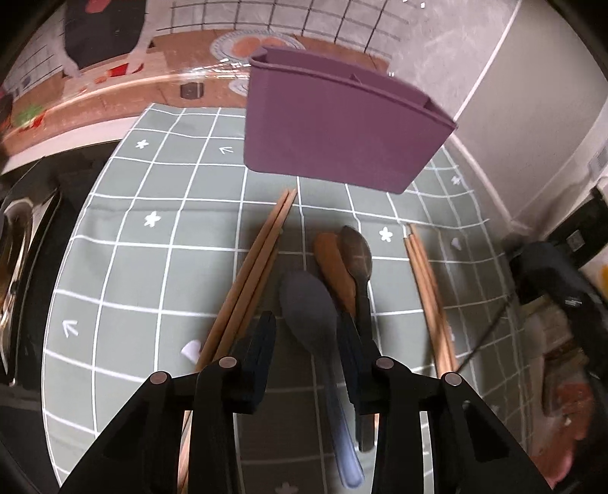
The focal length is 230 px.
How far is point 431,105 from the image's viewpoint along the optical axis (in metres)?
0.183

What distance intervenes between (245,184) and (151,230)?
0.298 feet

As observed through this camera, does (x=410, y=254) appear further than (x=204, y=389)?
Yes

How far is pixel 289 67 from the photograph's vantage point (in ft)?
0.388

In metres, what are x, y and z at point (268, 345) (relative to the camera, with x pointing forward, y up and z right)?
(0.097, -0.039, -0.016)

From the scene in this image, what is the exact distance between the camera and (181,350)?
0.394 ft

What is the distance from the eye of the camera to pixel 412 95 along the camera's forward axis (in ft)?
0.628

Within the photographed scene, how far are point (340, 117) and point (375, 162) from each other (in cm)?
6.2

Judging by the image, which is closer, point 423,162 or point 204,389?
point 204,389

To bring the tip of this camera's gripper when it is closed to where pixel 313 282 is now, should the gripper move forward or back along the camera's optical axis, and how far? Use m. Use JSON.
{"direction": "forward", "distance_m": 0.021}

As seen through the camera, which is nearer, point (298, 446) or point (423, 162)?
point (298, 446)

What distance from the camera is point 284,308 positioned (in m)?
0.141

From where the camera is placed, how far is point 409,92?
0.624 feet

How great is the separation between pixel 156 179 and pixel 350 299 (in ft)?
0.641

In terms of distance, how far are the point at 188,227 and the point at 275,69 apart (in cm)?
13.1

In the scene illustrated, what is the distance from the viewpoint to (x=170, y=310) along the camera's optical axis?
5.11 inches

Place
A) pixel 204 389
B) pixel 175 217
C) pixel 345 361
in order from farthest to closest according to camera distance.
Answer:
1. pixel 175 217
2. pixel 345 361
3. pixel 204 389

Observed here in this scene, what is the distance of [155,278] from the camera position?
0.136m

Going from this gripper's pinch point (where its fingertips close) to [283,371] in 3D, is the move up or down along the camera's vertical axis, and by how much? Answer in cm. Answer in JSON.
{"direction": "down", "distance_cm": 3.5}

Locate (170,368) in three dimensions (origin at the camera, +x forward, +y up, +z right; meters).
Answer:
(0.113, -0.067, -0.081)

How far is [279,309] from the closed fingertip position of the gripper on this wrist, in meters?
0.025

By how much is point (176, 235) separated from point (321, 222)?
0.380 ft

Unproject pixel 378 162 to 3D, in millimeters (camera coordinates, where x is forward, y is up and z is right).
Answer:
(203, 90, 70)

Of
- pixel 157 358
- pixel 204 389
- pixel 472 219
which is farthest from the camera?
pixel 472 219

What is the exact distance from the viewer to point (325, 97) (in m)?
0.142

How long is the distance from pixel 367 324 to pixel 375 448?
0.090 m

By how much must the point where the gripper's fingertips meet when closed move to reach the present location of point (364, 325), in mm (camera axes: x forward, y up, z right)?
(16, -11, 39)
